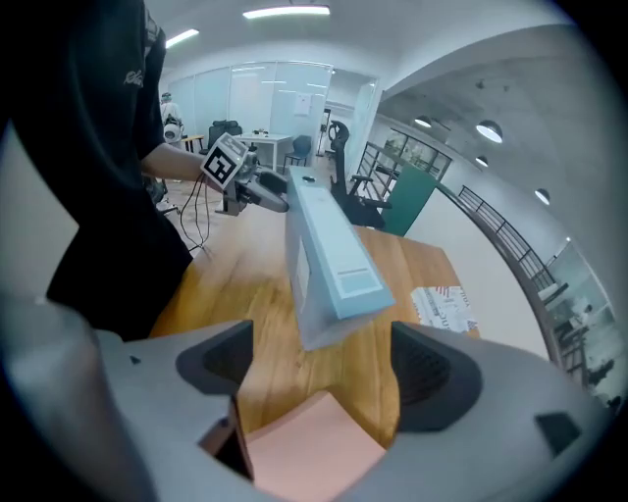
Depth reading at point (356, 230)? Around 59.0 centimeters.
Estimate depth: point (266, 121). Around 259.3 centimeters.
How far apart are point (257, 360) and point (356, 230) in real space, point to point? Around 53.3 centimeters.
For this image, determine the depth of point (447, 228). Around 63.9 centimeters.
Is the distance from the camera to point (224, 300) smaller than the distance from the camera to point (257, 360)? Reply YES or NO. NO.
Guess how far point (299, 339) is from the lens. Around 28.7 centimeters.
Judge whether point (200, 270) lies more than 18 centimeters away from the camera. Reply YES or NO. YES.
